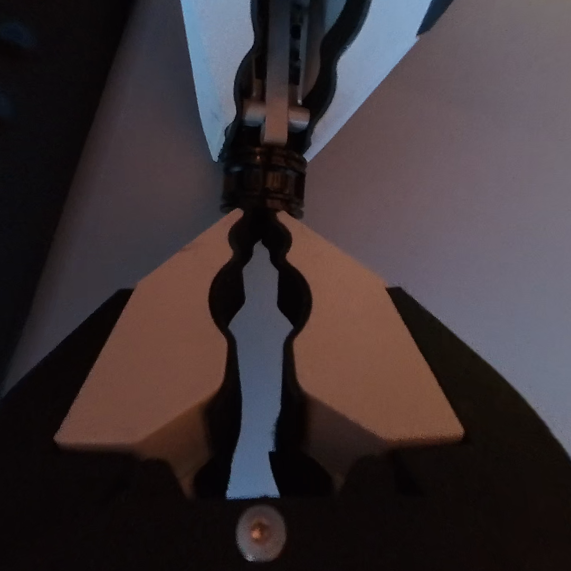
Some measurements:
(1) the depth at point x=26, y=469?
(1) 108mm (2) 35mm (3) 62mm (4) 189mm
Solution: (3) 62mm
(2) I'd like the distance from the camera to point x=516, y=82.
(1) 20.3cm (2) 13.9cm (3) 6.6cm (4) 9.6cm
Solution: (1) 20.3cm
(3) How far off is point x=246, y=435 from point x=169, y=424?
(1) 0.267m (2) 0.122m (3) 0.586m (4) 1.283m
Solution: (2) 0.122m
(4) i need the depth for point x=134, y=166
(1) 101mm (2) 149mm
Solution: (2) 149mm
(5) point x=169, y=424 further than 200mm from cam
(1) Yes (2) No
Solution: (2) No
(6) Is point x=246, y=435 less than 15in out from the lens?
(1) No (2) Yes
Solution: (2) Yes
